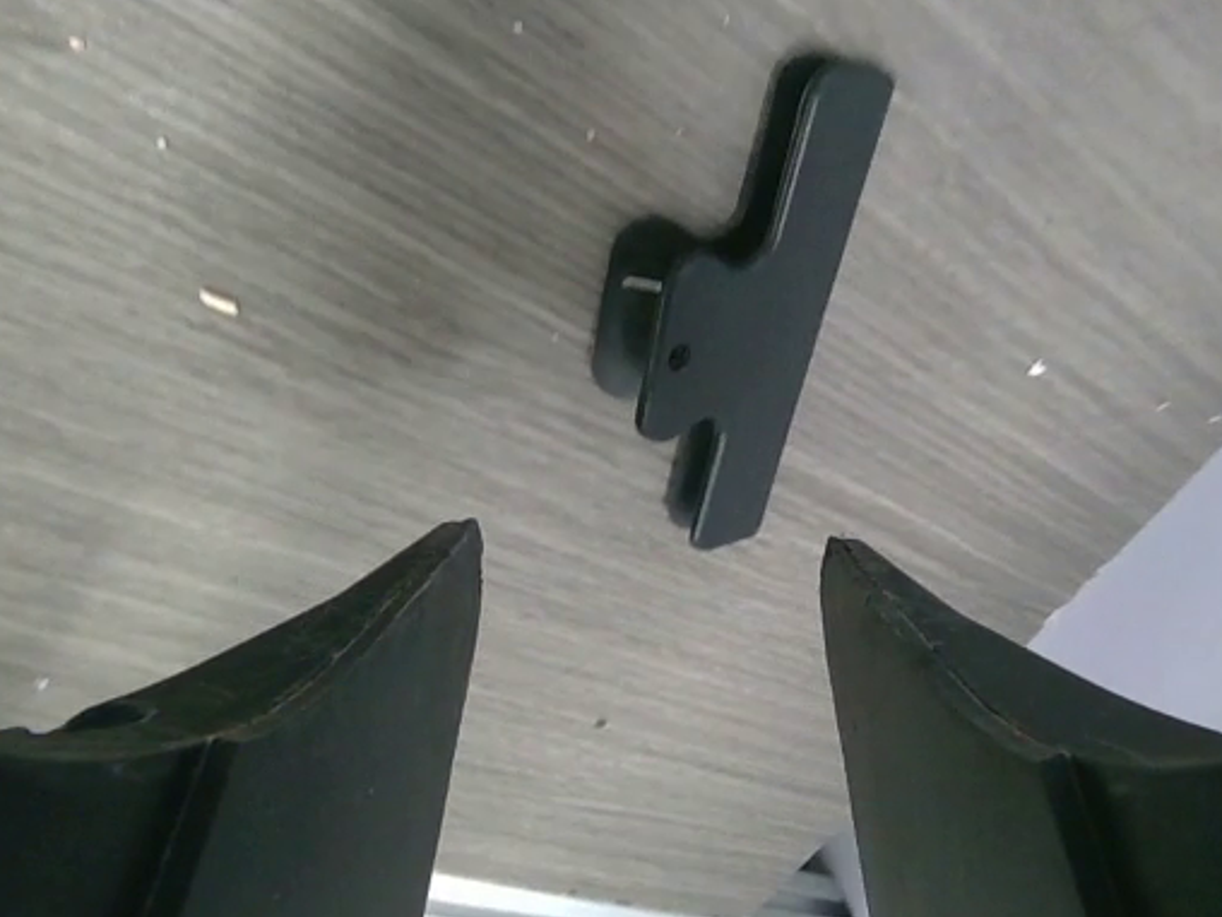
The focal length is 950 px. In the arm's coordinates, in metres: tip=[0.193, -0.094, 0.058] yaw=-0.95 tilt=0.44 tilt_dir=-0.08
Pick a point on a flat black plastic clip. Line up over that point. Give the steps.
Flat black plastic clip: at (739, 292)
Where the gripper would land: (580, 404)
Gap right in the image ~ 0.025 m
Gap up in the image ~ 0.029 m
Image right, in the arm's axes = (cos(yaw), sin(yaw)) = (cos(-0.95), sin(-0.95)) = (0.582, -0.813)
Image up, in the arm's axes = (-sin(yaw), cos(yaw)) = (0.813, 0.582)
Move = gap right * image right + gap up * image up = 0.025 * (0.582, -0.813) + 0.029 * (0.813, 0.582) = (0.038, -0.003) m
New position = tip + move = (0.193, -0.094) + (0.038, -0.003) = (0.231, -0.097) m
Length of the move = sqrt(0.038**2 + (-0.003)**2) = 0.038 m
Lined up before the move (within 0.02 m)? 0.038 >= 0.02, so no
